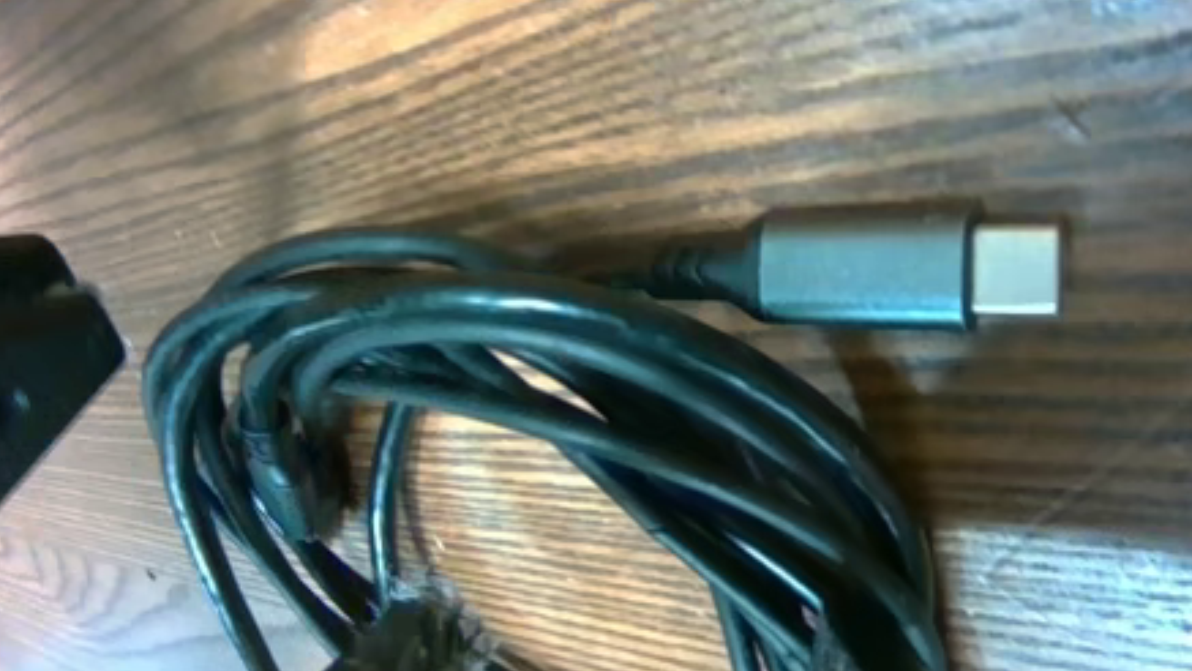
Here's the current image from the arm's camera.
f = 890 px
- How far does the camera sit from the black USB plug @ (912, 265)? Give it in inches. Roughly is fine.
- 3 in from the camera.
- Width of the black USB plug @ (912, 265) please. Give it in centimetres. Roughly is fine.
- It measures about 1 cm.
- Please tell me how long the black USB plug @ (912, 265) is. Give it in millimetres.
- around 44 mm
